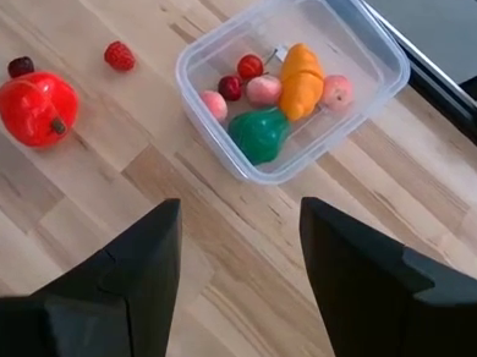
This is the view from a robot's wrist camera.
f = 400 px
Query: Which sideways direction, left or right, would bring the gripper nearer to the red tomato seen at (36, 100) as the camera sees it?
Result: Left
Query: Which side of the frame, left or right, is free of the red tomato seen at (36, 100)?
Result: Right
